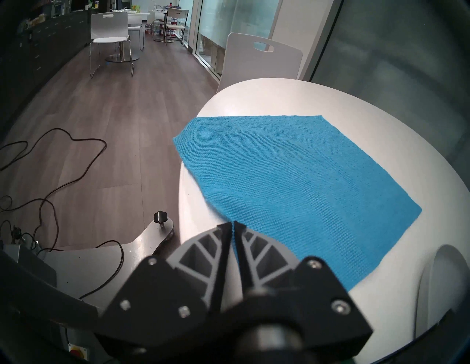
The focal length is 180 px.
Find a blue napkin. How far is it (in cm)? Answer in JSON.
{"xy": [289, 177], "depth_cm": 18.3}
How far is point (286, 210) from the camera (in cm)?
15.0
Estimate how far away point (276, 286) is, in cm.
6.7
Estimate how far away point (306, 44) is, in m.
1.015
